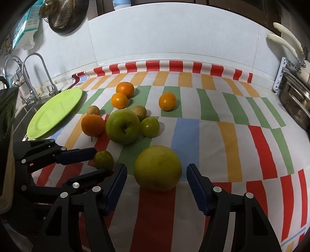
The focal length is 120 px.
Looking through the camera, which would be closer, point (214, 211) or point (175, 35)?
point (214, 211)

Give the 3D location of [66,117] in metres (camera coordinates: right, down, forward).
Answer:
(-0.225, -0.040, 0.235)

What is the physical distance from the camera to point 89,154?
0.465 feet

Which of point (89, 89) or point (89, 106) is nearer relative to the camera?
point (89, 106)

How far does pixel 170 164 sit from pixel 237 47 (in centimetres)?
42.3

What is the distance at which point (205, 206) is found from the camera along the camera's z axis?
62 mm

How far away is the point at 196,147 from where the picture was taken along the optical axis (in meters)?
0.16

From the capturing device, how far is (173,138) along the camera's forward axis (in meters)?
0.17

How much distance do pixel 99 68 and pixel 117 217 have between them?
45.2 cm

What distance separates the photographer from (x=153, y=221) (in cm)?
10.3

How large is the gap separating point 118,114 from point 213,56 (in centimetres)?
35.8

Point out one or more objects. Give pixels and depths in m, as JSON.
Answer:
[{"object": "large yellow-green fruit", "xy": [158, 168], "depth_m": 0.098}, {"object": "white tiled wall", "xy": [174, 35], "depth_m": 0.270}]

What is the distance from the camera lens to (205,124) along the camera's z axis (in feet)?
0.62

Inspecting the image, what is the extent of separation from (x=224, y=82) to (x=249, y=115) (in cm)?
14.9

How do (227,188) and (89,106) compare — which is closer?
(227,188)

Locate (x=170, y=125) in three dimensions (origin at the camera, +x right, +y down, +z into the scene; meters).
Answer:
(0.022, -0.012, 0.192)

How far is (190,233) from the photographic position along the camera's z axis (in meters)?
0.09

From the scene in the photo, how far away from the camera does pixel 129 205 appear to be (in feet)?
0.38
